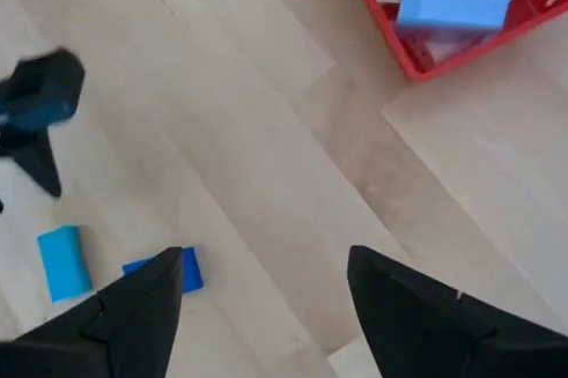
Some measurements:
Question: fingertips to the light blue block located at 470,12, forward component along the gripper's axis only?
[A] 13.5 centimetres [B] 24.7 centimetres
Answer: [A]

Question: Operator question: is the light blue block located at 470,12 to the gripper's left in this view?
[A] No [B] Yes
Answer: [A]

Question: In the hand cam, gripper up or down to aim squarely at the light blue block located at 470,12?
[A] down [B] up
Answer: [B]

